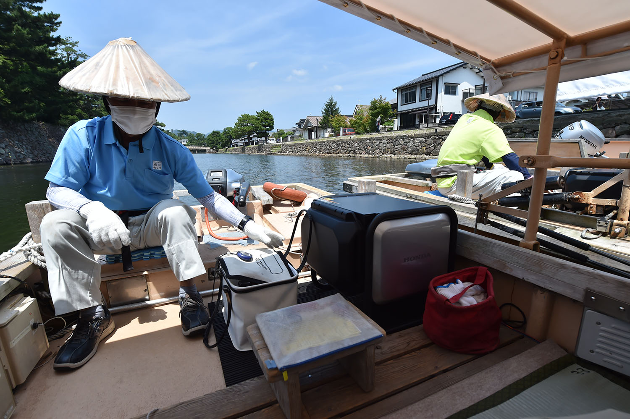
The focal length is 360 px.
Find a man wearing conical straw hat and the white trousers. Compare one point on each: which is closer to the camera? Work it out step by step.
Man wearing conical straw hat: at (123, 196), depth: about 141.1 cm
White trousers: at (82, 250), depth: about 120.8 cm
Depths: 120.8 < 141.1
Answer: white trousers
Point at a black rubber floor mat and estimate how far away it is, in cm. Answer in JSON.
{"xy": [247, 358], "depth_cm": 116.5}
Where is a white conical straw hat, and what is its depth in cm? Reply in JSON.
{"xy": [124, 74], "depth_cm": 126.5}
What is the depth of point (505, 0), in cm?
99.7
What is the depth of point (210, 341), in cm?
126.1
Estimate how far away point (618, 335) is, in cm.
92.7
